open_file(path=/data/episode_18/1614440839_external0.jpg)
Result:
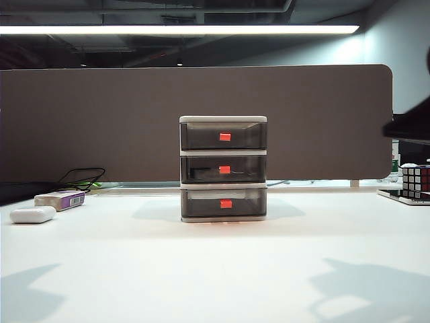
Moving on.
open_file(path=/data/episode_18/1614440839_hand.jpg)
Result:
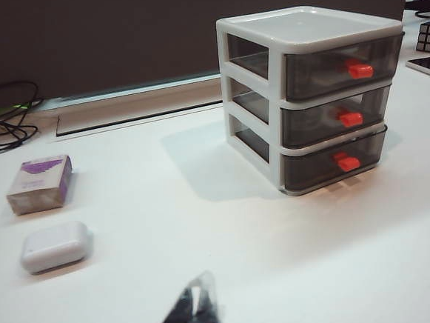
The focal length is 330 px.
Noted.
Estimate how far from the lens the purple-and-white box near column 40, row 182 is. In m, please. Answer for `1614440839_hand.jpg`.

0.387m

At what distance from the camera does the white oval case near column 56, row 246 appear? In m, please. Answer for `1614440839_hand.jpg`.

0.306m

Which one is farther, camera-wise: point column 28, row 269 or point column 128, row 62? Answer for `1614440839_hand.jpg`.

point column 128, row 62

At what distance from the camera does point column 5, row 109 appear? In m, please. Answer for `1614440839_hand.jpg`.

0.628m

